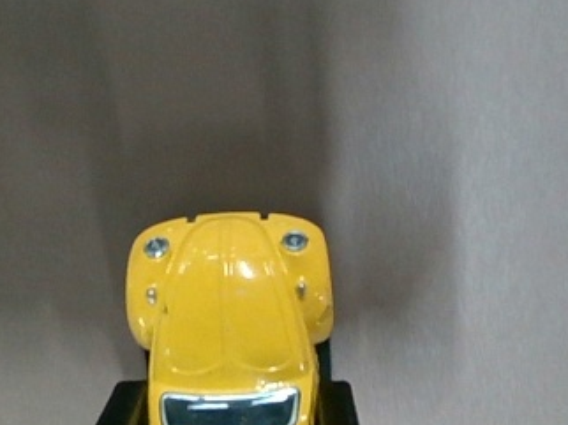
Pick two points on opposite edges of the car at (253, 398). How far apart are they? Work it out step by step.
Real span ~ 3.3 cm
Opposite edges: (149, 398), (316, 398)
Span in pixels = 316 - 149 = 167 px
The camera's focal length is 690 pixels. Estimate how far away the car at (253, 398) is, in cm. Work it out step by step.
Distance from the camera = focal length * real span / span in pixels = 690 * 3.3 / 167 = 13.6 cm
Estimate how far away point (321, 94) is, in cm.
15.9
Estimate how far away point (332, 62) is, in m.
0.16
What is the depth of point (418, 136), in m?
0.16
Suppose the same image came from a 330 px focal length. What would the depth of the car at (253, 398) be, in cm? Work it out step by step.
Distance from the camera = focal length * real span / span in pixels = 330 * 3.3 / 167 = 6.5 cm
